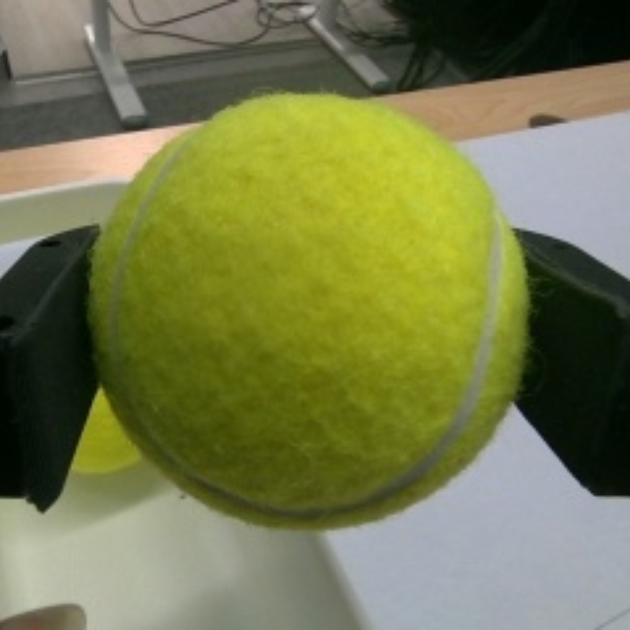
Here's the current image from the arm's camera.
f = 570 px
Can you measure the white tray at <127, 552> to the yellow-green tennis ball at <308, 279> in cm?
~19.3 centimetres
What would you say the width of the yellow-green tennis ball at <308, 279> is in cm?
Roughly 6.7 centimetres.
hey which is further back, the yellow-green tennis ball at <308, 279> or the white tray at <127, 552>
I'd go with the white tray.
